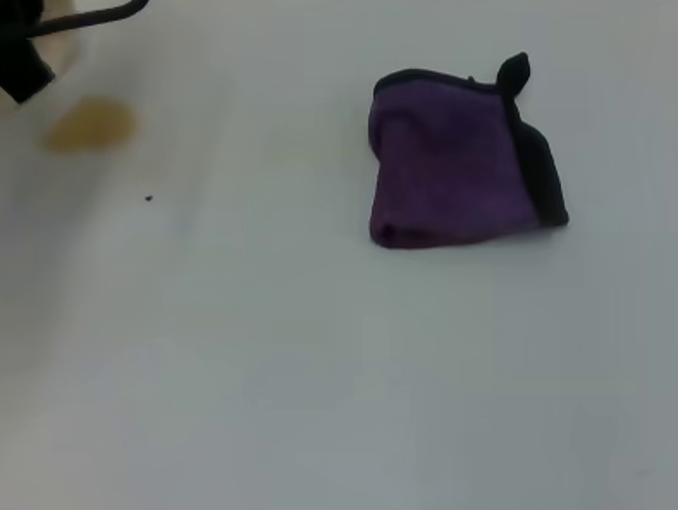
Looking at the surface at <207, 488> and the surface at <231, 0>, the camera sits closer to the surface at <207, 488>.
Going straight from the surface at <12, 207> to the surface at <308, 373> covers 20.0 cm.
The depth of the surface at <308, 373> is 54.1 cm.
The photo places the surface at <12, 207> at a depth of 60.5 cm.
